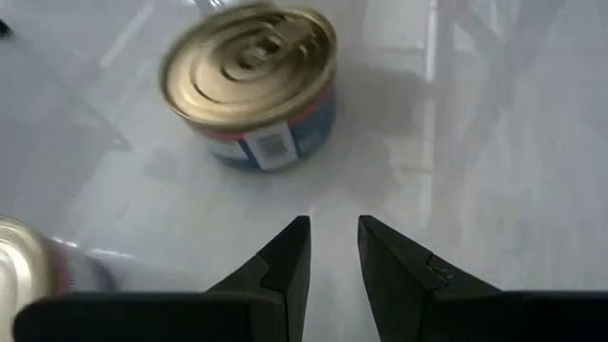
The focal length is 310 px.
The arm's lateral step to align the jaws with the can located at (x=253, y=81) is 3.5 cm to the left.
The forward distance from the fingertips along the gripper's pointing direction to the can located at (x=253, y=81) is 5.1 cm.
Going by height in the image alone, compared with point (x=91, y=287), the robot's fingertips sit higher.
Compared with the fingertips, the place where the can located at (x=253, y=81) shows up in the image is higher.
